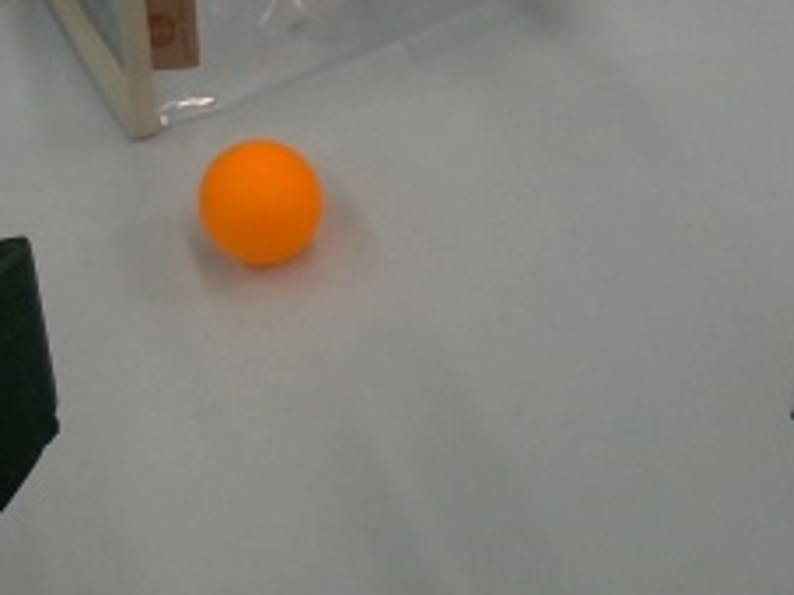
Suppose the photo is turned upside down. Does the orange ball near (260,204) end up nearer the bottom than the small brown tag near (166,1)?
Answer:
no
After a quarter turn clockwise of the image, which of the orange ball near (260,204) or the small brown tag near (166,1) lies closer to the right edge?
Answer:
the small brown tag
